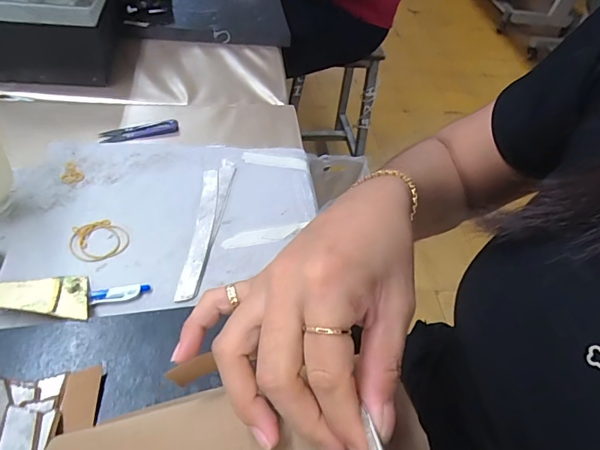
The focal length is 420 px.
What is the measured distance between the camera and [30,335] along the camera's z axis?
33.8 centimetres

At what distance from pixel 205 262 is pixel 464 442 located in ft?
0.898

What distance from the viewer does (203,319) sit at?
0.219 metres

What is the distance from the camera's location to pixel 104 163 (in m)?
0.504

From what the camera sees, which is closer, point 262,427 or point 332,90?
point 262,427

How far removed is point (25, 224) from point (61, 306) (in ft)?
0.419

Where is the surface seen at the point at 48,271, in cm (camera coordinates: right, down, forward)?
(-24.5, 4.5, 39.7)

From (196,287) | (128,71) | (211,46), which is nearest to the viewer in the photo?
(196,287)

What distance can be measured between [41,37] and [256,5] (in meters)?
0.421

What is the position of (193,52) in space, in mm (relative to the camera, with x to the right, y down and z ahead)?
(-184, -298, 714)

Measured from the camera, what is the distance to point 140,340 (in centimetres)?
35.0

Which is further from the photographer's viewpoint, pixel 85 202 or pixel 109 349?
pixel 85 202

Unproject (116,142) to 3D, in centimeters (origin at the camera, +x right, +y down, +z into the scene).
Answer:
(-23.8, -10.8, 53.3)

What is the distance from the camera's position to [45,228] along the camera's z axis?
430 millimetres

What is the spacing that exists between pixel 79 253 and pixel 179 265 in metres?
0.101

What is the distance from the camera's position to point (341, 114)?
5.507 feet

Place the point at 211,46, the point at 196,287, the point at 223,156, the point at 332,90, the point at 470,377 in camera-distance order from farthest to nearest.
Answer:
the point at 332,90, the point at 211,46, the point at 223,156, the point at 196,287, the point at 470,377

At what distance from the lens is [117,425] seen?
0.227 metres

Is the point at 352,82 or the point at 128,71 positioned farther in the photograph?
the point at 352,82

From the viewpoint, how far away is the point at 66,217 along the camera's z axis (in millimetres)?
442

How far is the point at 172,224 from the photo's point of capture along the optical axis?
0.461 meters

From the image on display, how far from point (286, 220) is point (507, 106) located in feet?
0.833

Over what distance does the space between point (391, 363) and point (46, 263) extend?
36.2 cm
